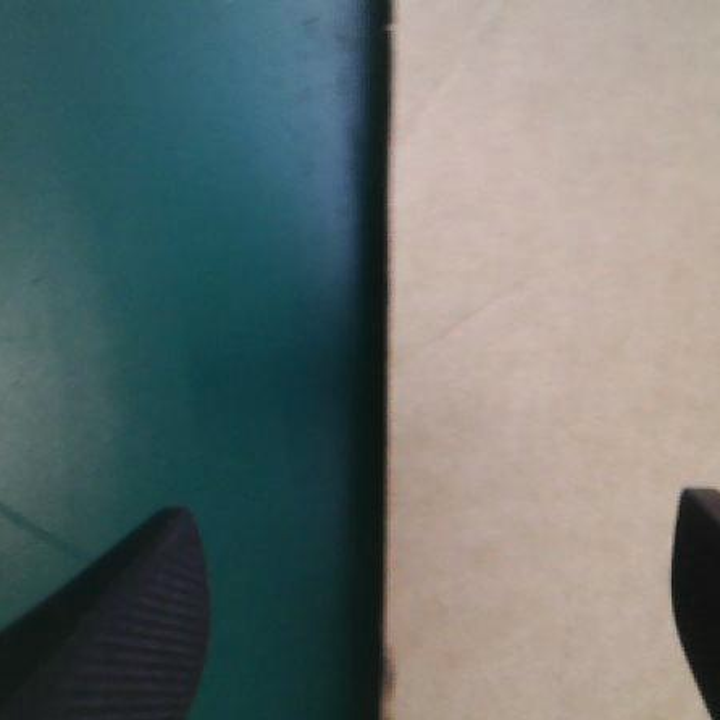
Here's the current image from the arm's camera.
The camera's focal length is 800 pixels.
Measured along the approach axis, the fingertips are short of the teal-green cover at 154,173 by 7.9 cm.
To center the teal-green cover at 154,173 on the tool axis, the gripper moves 6.2 cm to the left and 4.5 cm up.
